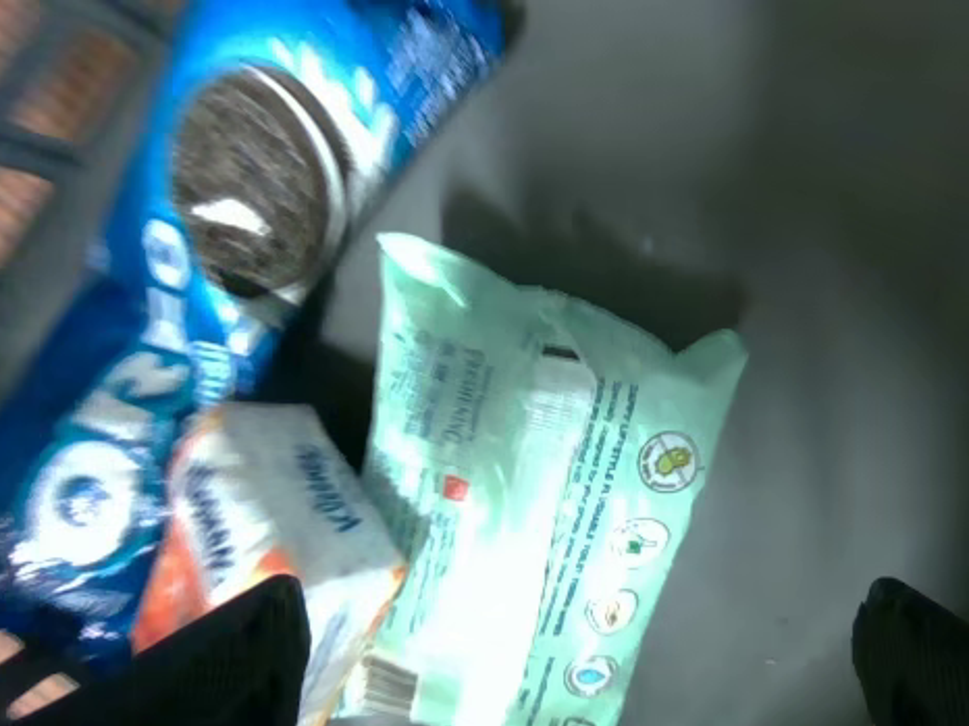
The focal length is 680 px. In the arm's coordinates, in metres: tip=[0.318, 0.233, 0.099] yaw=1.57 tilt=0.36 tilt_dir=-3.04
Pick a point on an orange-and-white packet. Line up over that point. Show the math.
Orange-and-white packet: pixel (248, 519)
Where the gripper would land: (580, 520)
Error right in the picture ≈ -0.061 m
Error up in the picture ≈ 0.003 m
Picture right, in the arm's axes = (cos(yaw), sin(yaw)) = (cos(1.57), sin(1.57)) = (0.001, 1.000)
Picture up, in the arm's axes = (-sin(yaw), cos(yaw)) = (-1.000, 0.001)
Move = error right × picture right + error up × picture up = -0.061 × (0.001, 1.000) + 0.003 × (-1.000, 0.001) = (-0.003, -0.061) m
Goal = tip + move = (0.318, 0.233) + (-0.003, -0.061) = (0.315, 0.172) m
Length of the move = √((-0.003)² + (-0.061)²) = 0.061 m
Lined up before the move (within 0.02 m)? 0.061 ≥ 0.02, so no
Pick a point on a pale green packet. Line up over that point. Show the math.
Pale green packet: pixel (529, 519)
Where the gripper would land: (580, 520)
Error right in the picture ≈ -0.010 m
Error up in the picture ≈ 0.000 m
Picture right, in the arm's axes = (cos(yaw), sin(yaw)) = (cos(1.57), sin(1.57)) = (0.001, 1.000)
Picture up, in the arm's axes = (-sin(yaw), cos(yaw)) = (-1.000, 0.001)
Move = error right × picture right + error up × picture up = -0.010 × (0.001, 1.000) + 0.000 × (-1.000, 0.001) = (0.000, -0.010) m
Goal = tip + move = (0.318, 0.233) + (0.000, -0.010) = (0.318, 0.223) m
Length of the move = √(0.000² + (-0.010)²) = 0.010 m
Lined up before the move (within 0.02 m)? 0.010 < 0.02, so yes
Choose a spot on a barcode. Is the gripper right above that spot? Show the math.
Barcode: pixel (389, 687)
Where the gripper would land: (580, 520)
Error right in the picture ≈ -0.042 m
Error up in the picture ≈ -0.041 m
Picture right, in the arm's axes = (cos(yaw), sin(yaw)) = (cos(1.57), sin(1.57)) = (0.001, 1.000)
Picture up, in the arm's axes = (-sin(yaw), cos(yaw)) = (-1.000, 0.001)
Move = error right × picture right + error up × picture up = -0.042 × (0.001, 1.000) + (-0.041) × (-1.000, 0.001) = (0.041, -0.042) m
Goal = tip + move = (0.318, 0.233) + (0.041, -0.042) = (0.359, 0.191) m
Length of the move = √(0.041² + (-0.042)²) = 0.059 m
Lined up (within 0.02 m)? 0.059 ≥ 0.02, so no
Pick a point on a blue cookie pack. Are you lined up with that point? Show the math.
Blue cookie pack: pixel (179, 313)
Where the gripper would land: (580, 520)
Error right in the picture ≈ -0.090 m
Error up in the picture ≈ 0.041 m
Picture right, in the arm's axes = (cos(yaw), sin(yaw)) = (cos(1.57), sin(1.57)) = (0.001, 1.000)
Picture up, in the arm's axes = (-sin(yaw), cos(yaw)) = (-1.000, 0.001)
Move = error right × picture right + error up × picture up = -0.090 × (0.001, 1.000) + 0.041 × (-1.000, 0.001) = (-0.041, -0.090) m
Goal = tip + move = (0.318, 0.233) + (-0.041, -0.090) = (0.277, 0.143) m
Length of the move = √((-0.041)² + (-0.090)²) = 0.099 m
Lined up (within 0.02 m)? 0.099 ≥ 0.02, so no
